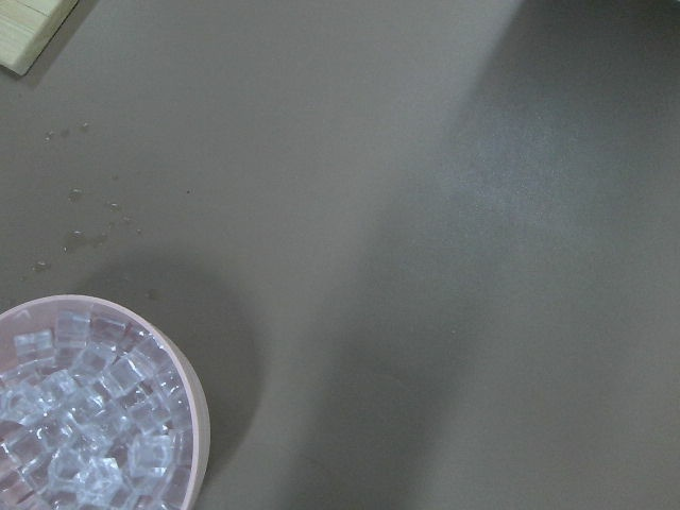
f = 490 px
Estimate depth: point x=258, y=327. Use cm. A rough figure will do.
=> 41 cm.
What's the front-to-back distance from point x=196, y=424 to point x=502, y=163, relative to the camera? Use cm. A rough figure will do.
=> By about 11 cm.
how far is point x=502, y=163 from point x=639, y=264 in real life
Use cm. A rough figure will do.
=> Looks like 13 cm.
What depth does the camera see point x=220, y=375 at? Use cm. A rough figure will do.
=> Roughly 41 cm from the viewpoint.
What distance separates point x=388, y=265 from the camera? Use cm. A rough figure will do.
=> 41 cm or so.
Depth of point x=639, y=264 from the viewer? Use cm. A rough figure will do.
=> Maybe 38 cm.
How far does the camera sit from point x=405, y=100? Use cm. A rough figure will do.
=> Roughly 44 cm from the viewpoint.
